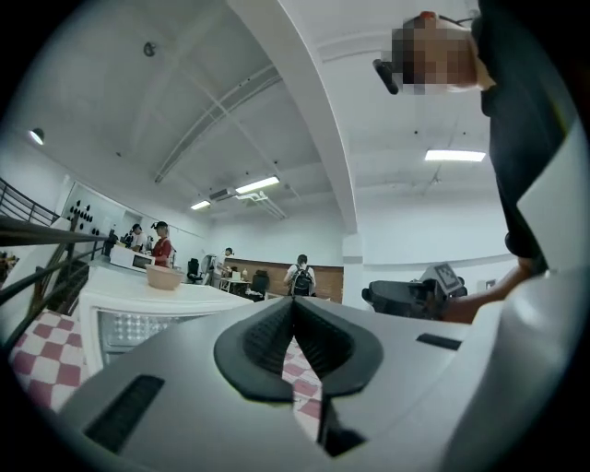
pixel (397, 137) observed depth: 182 cm
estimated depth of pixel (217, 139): 236 cm
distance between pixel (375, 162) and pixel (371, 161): 10 cm
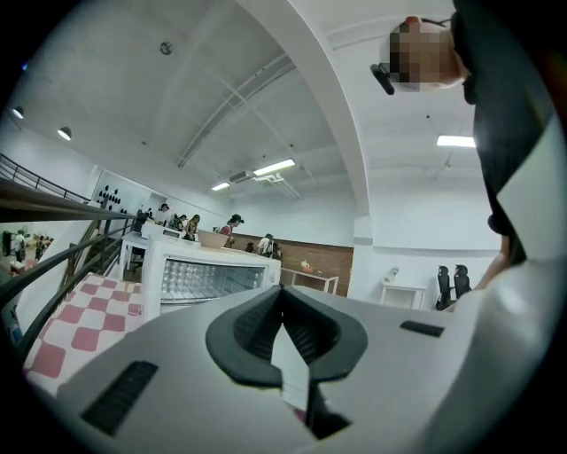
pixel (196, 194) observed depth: 500 cm
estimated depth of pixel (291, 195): 404 cm
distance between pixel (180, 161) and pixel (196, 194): 147 cm
